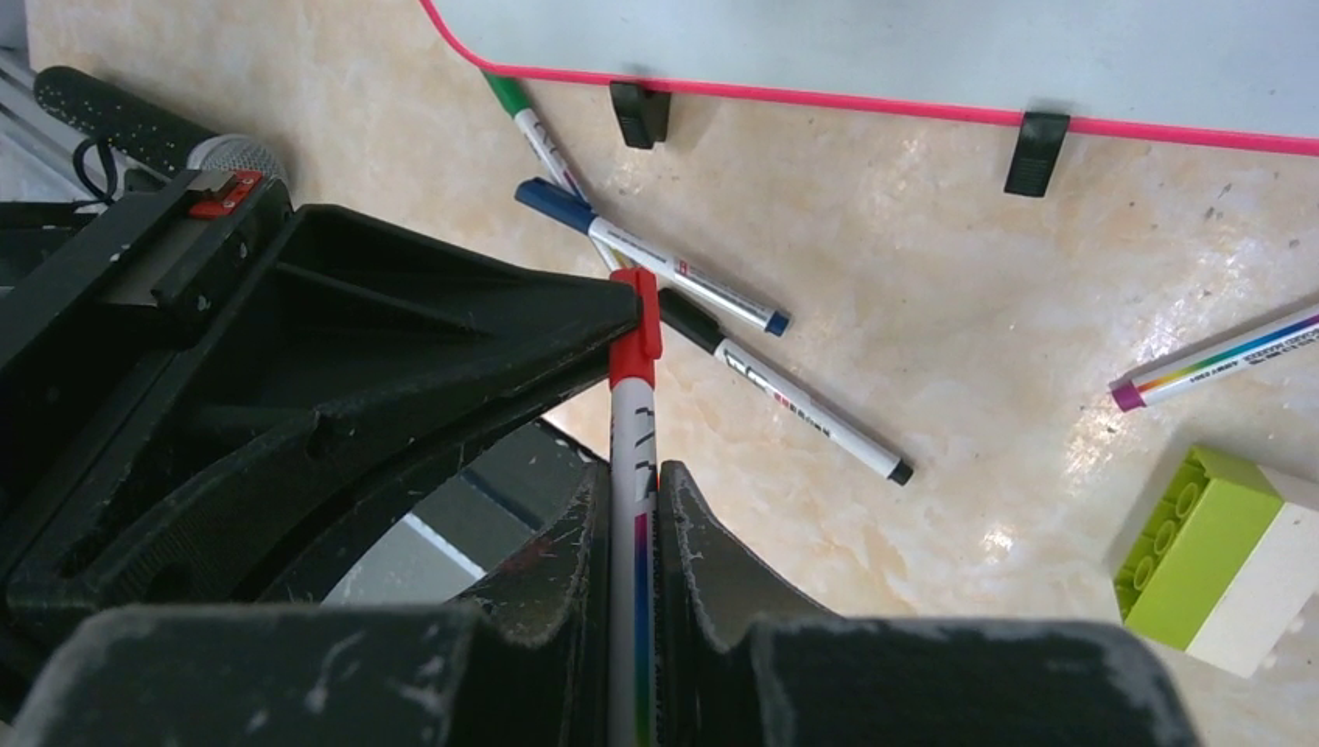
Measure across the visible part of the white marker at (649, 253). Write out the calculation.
Actual size: about 13.9 cm
Opposite edges: (521, 184), (785, 328)
Apparent size = sqrt((785 - 521)^2 + (328 - 184)^2) = 301 px
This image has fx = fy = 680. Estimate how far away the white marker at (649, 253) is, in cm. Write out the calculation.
Distance = focal length * actual size / apparent size = 680 * 13.9 / 301 = 31.4 cm
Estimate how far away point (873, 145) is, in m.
0.263
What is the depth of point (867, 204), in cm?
26.9
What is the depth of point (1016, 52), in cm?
20.0
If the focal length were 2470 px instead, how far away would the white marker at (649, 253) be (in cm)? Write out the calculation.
Distance = focal length * actual size / apparent size = 2470 * 13.9 / 301 = 114.1 cm
